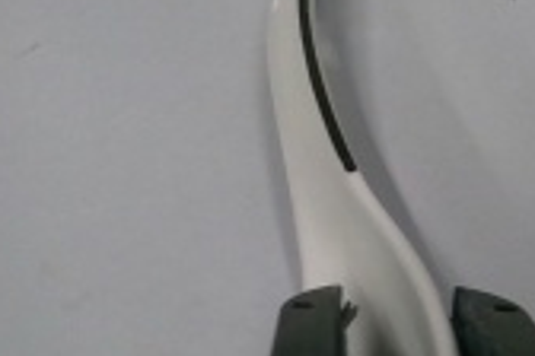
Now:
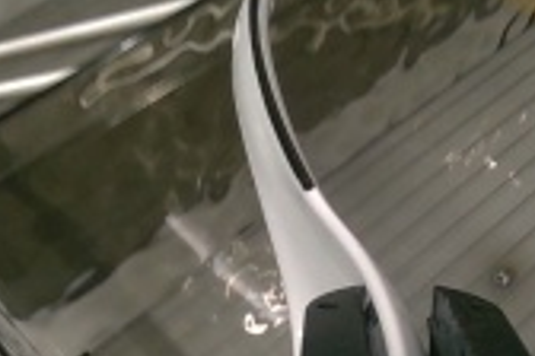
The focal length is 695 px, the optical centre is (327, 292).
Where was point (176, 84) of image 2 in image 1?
out of view
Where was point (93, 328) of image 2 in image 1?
out of view
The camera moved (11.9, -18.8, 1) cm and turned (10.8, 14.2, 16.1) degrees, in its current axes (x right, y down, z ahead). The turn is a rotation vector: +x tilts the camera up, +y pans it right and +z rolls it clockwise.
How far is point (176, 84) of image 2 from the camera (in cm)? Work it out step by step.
Same point in image 1: out of view, so can't triangulate
Estimated depth: about 20.1 cm
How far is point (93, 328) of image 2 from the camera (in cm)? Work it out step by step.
Same point in image 1: out of view, so can't triangulate
Estimated depth: about 22.6 cm
